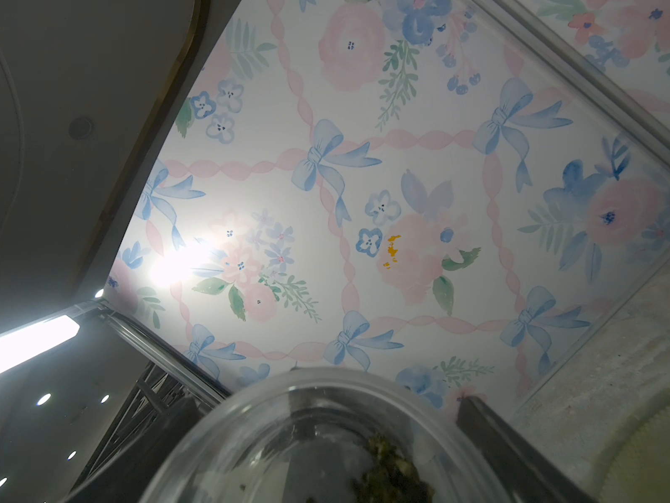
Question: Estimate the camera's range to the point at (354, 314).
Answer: 64.9cm

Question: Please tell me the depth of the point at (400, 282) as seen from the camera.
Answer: 63.2cm

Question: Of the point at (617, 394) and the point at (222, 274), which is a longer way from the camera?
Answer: The point at (222, 274)

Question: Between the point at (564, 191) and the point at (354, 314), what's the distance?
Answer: 50.7cm

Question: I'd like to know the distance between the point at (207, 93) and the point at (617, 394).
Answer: 89.6cm

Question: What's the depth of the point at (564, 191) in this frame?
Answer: 58.9cm

